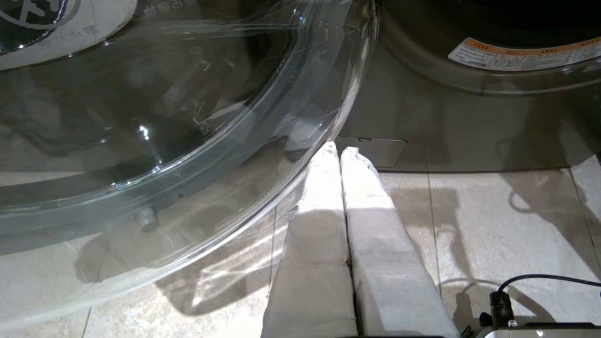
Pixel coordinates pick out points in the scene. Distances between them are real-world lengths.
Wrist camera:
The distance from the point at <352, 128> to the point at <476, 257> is 369 mm.
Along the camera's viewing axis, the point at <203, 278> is 695 mm out.
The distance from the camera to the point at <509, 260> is 708 mm.
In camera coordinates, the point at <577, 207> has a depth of 758 mm.
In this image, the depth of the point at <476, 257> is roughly 712 mm.
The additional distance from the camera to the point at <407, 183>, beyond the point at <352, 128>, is 142 mm.
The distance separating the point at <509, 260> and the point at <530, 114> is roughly 300 mm.
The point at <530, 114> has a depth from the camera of 593 mm.
